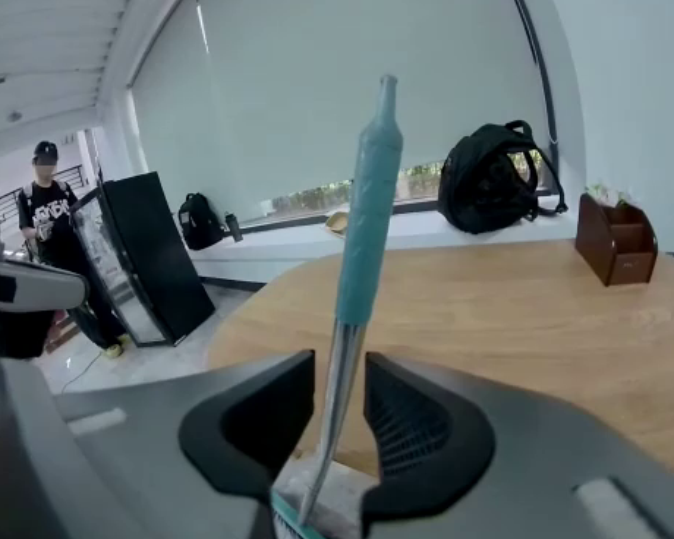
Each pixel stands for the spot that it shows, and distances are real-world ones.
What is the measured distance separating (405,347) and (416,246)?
60.3 centimetres

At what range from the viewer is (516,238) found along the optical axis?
62.6 centimetres

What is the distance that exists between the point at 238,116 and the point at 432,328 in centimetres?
153.7

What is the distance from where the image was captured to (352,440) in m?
0.206

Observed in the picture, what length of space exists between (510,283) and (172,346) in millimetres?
1706

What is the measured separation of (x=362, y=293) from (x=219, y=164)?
5.820 ft

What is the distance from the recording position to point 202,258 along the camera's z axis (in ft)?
5.951

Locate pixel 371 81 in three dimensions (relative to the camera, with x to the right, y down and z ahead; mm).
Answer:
(147, -811, 754)

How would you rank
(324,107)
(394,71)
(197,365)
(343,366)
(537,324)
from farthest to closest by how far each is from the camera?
1. (197,365)
2. (324,107)
3. (394,71)
4. (537,324)
5. (343,366)

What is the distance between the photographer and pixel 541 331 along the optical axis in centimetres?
22.9

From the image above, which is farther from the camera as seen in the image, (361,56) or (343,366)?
(361,56)

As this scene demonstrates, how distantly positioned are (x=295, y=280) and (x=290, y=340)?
0.231m

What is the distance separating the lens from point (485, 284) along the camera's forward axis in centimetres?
35.0

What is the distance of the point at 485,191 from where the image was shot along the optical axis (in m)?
0.581

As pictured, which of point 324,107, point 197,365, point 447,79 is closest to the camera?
point 447,79

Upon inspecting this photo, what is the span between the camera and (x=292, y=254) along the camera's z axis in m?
1.212

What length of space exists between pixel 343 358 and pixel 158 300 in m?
1.488

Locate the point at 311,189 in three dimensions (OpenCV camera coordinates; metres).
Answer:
(-0.146, -0.448, 1.186)

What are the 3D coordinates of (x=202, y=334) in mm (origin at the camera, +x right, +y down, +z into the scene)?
(-847, 427, 1275)

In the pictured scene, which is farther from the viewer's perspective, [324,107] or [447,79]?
[324,107]

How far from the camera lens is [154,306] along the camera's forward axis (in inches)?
43.46

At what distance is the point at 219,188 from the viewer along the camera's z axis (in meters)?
1.542

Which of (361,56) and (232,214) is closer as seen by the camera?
(361,56)
